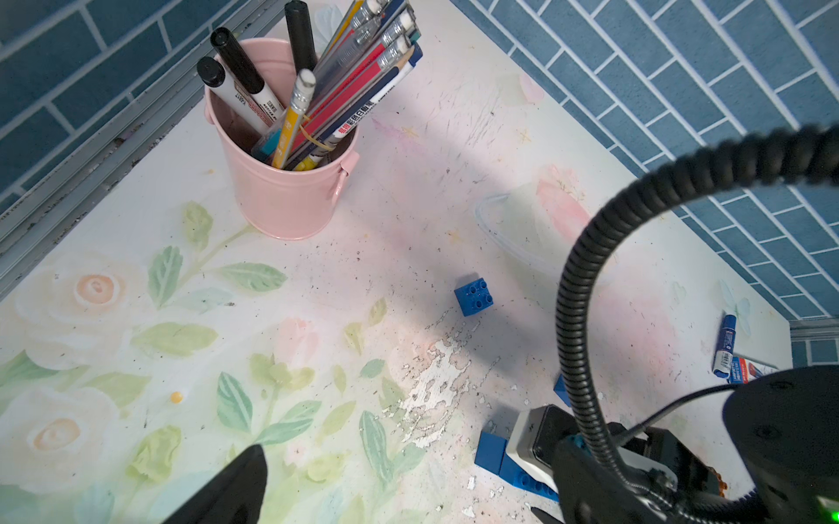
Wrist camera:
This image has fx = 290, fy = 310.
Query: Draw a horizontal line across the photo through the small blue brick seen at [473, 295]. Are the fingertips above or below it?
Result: In the photo, the fingertips are below the small blue brick seen at [473, 295].
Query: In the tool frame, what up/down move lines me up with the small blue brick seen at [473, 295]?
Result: Go 78 millimetres down.
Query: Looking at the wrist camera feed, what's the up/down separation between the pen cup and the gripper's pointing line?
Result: That's 39 millimetres up, gripper frame.
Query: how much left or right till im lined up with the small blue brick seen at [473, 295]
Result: Approximately 72 millimetres to the right.
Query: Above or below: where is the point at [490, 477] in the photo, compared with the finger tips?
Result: The point at [490, 477] appears below the finger tips in the photo.
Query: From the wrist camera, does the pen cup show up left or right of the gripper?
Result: I'm going with left.
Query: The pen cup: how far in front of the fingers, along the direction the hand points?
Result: 155 millimetres along the approach axis.
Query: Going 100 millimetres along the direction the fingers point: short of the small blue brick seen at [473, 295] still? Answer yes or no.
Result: yes
